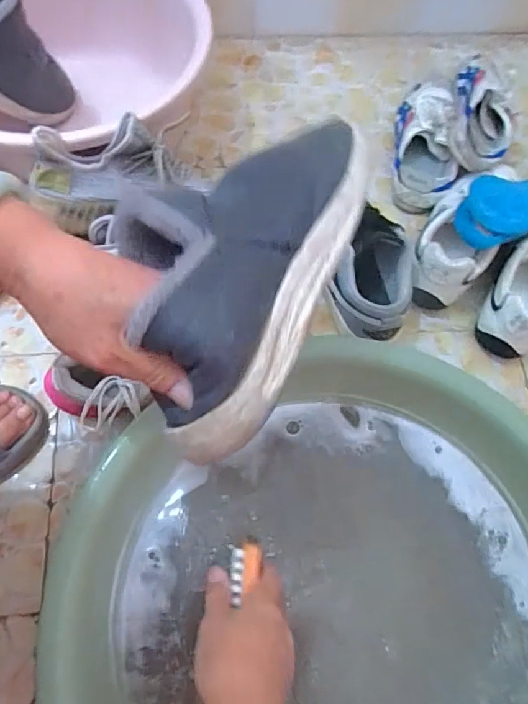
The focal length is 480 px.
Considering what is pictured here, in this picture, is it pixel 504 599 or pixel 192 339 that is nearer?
pixel 192 339

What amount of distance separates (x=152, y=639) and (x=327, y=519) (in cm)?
18.6

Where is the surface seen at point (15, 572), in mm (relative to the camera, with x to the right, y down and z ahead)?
(-271, 240, 522)

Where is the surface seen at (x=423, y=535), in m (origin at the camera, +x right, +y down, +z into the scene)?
(0.150, 0.172, 0.450)

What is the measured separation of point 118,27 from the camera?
721mm

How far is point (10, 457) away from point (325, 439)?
0.36 m

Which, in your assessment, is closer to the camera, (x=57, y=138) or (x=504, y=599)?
(x=504, y=599)

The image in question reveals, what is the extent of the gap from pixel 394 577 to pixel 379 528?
0.142ft

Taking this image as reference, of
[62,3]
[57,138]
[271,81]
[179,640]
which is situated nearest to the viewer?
[179,640]

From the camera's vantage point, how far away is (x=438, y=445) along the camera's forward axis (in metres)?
0.48

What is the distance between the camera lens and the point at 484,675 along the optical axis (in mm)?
409

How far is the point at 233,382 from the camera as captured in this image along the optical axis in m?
0.25

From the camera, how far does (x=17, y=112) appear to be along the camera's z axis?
0.67 metres

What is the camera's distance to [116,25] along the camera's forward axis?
0.72 meters

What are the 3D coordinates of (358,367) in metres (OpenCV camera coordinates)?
(0.090, 0.015, 0.457)

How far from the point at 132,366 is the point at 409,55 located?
2.749ft

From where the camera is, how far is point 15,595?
52.1cm

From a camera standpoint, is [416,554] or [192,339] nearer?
[192,339]

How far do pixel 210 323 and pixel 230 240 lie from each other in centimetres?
5.4

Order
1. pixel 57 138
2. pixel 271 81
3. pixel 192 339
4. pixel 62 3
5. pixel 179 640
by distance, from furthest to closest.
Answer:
pixel 271 81, pixel 62 3, pixel 57 138, pixel 179 640, pixel 192 339

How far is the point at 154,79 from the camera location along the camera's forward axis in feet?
2.57

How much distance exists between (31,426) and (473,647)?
50.5 cm

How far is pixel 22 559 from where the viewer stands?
524 millimetres
